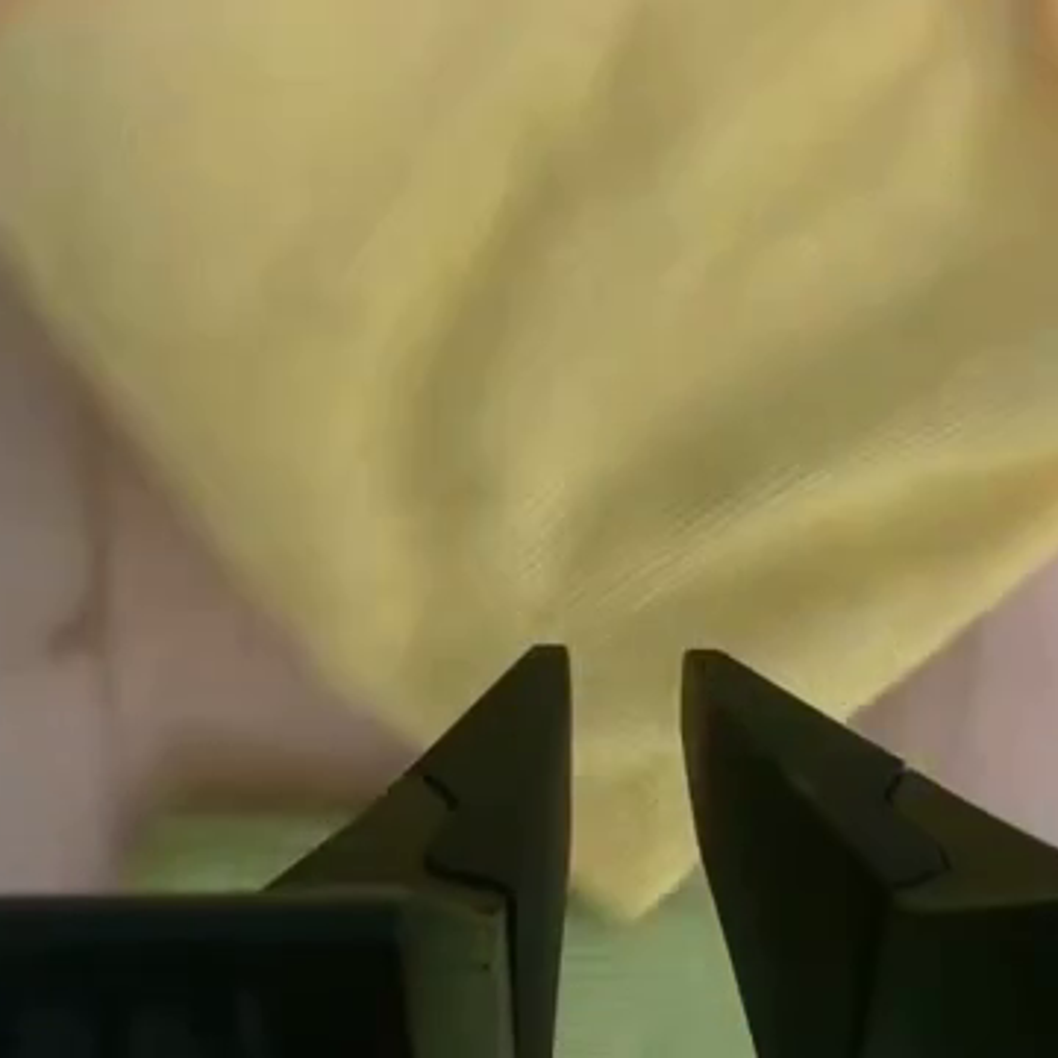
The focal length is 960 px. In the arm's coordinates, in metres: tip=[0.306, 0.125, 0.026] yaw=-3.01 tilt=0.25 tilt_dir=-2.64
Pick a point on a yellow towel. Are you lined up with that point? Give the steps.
Yellow towel: at (595, 351)
Where the gripper would land: (572, 584)
Gap right in the picture ≈ 0.003 m
Gap up in the picture ≈ 0.036 m
Picture right, in the arm's axes = (cos(yaw), sin(yaw)) = (cos(-3.01), sin(-3.01)) = (-0.991, -0.131)
Picture up, in the arm's axes = (-sin(yaw), cos(yaw)) = (0.131, -0.991)
Move = gap right × picture right + gap up × picture up = 0.003 × (-0.991, -0.131) + 0.036 × (0.131, -0.991) = (0.002, -0.036) m
New position = tip + move = (0.306, 0.125) + (0.002, -0.036) = (0.308, 0.089) m
Distance to move = √(0.002² + (-0.036)²) = 0.036 m
Lined up (within 0.02 m)? 0.036 ≥ 0.02, so no
